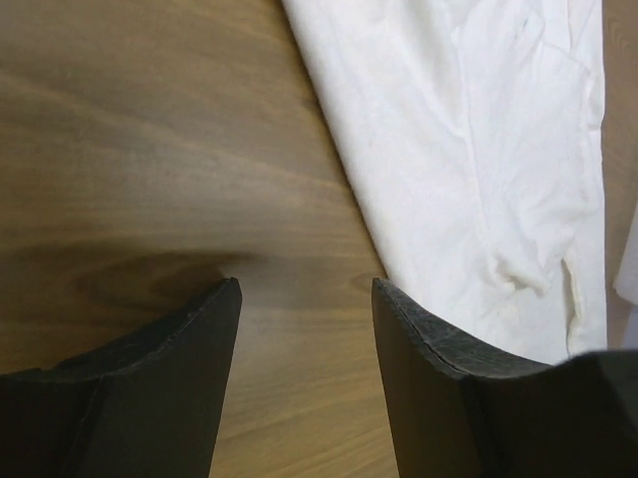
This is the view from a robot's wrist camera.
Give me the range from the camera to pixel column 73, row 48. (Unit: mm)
I'd estimate 108 mm.

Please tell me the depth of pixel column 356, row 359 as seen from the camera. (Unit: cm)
Around 21.0 cm.

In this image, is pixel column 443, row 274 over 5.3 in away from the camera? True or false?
true

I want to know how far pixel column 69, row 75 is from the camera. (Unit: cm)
That's 10.9 cm.

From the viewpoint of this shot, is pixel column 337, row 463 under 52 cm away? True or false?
true

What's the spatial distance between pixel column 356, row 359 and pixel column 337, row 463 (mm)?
Just about 61 mm.

